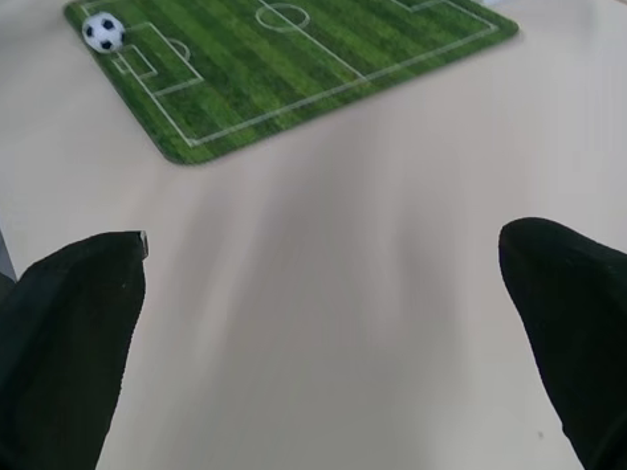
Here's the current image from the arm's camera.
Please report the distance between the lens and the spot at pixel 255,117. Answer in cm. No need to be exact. 26
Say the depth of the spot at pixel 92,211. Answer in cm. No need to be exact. 22
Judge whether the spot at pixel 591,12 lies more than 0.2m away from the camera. yes
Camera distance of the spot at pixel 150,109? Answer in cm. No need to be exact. 27
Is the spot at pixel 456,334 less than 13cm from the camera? no
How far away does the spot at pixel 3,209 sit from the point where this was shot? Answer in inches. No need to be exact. 9
